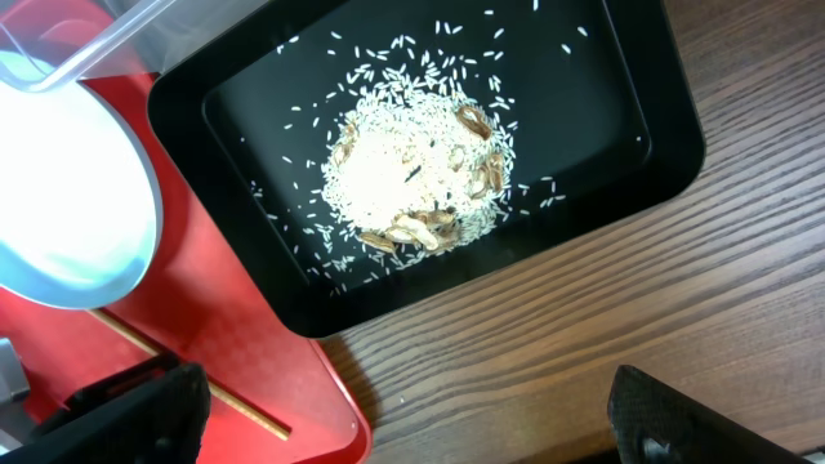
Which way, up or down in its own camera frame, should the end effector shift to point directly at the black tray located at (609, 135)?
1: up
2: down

1: up

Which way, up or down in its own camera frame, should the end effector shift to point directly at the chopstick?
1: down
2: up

1: down

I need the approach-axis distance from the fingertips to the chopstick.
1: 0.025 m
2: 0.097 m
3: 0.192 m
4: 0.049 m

3: 0.192 m

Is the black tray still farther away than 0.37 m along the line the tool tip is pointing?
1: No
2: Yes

1: No

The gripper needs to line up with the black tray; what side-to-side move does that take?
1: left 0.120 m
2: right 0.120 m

2: right 0.120 m

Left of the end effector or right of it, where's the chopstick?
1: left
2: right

1: left

